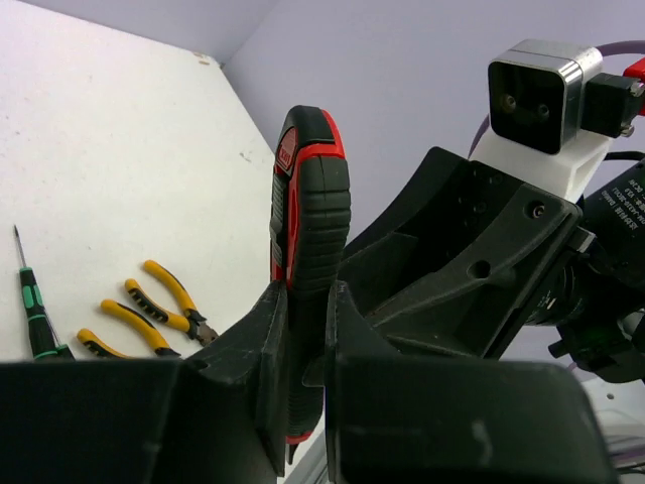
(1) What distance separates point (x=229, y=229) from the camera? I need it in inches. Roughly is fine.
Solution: 23 inches.
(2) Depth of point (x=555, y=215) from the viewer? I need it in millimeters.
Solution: 154 millimeters.
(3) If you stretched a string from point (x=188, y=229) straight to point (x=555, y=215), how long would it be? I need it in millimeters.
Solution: 469 millimeters.
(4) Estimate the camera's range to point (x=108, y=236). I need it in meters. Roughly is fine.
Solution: 0.44 meters.
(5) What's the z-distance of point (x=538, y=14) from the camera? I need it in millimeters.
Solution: 613 millimeters.
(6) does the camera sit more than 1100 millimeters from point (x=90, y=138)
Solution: No.
